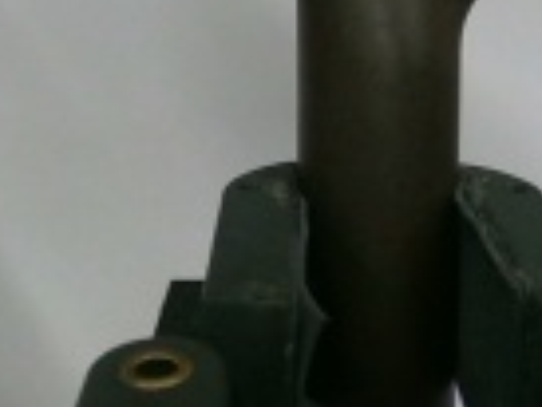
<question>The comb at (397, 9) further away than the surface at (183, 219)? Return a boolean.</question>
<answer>False</answer>
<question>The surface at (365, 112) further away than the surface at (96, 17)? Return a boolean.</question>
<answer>False</answer>
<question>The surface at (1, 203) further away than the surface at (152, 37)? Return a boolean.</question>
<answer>False</answer>
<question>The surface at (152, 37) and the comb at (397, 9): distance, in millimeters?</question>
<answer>183 millimetres</answer>
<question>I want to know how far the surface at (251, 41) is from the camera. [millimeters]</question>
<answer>265 millimetres</answer>
